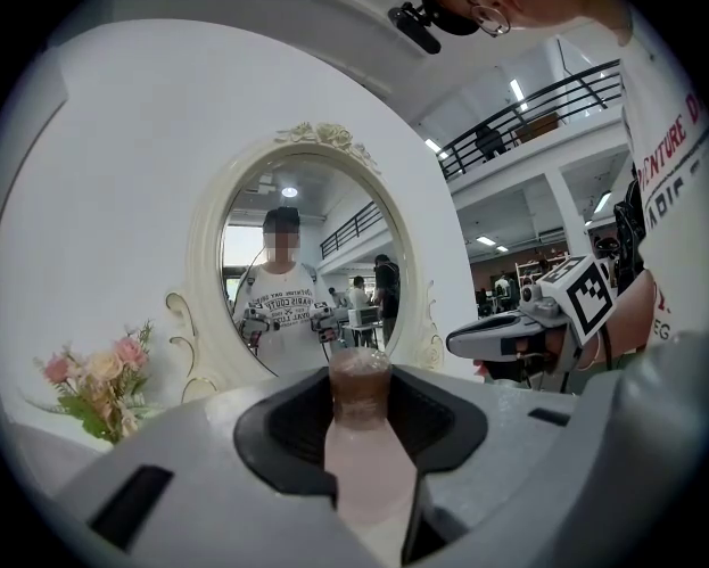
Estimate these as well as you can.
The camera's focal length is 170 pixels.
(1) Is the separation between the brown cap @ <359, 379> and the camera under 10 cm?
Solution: Yes.
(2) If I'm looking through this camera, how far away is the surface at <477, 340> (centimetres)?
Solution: 16.0 cm.
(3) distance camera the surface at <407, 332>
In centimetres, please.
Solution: 44.2 cm.
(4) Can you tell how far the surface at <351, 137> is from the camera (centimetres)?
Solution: 39.1 cm.
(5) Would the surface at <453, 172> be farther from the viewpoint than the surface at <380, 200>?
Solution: Yes.
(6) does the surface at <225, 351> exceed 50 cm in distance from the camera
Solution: No.
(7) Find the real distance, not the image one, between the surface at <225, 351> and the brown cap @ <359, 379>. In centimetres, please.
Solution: 24.0 cm.
